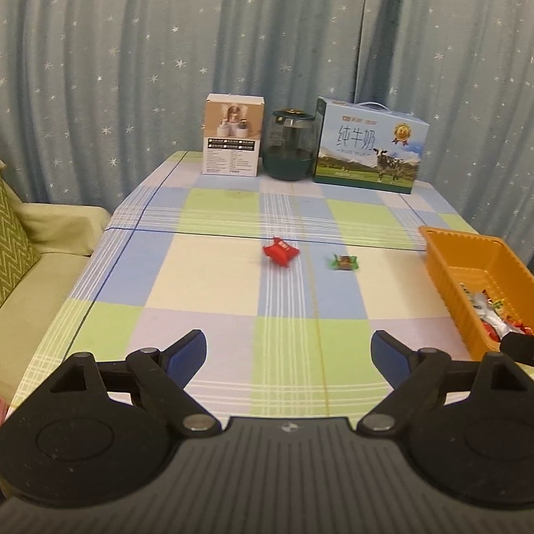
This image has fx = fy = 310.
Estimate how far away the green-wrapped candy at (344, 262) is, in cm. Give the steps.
Real span ≈ 4.6 cm
Opposite edges: (329, 262), (358, 263)
Span in pixels = √((358 − 329)² + (263 − 262)²) = 29 px
Depth = focal length × real span / span in pixels = 310 × 4.6 / 29 = 49.2 cm
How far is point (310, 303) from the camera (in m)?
0.413
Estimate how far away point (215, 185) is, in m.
0.663
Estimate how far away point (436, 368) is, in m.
0.082
